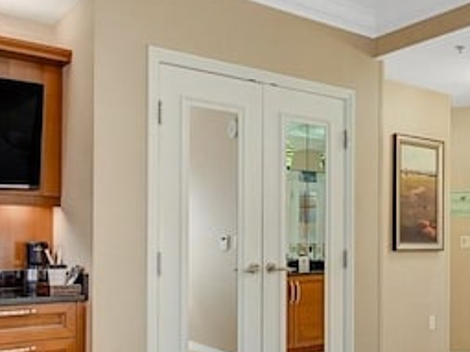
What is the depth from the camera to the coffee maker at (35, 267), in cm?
319.5
